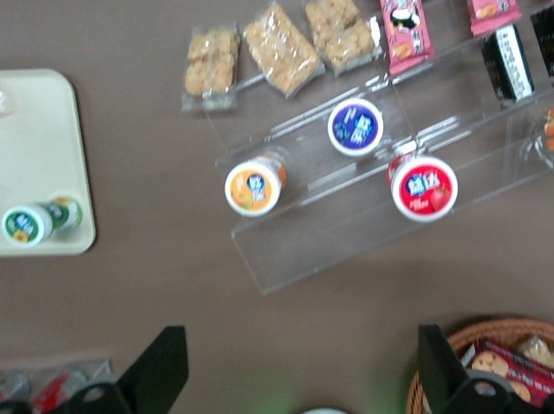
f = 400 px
Q: I need the offset from my fingertips to the small black packet near (503, 50) along my own left/right, up/down and forward/back axes.
A: Right 18.1 cm, up 16.5 cm, forward 26.1 cm
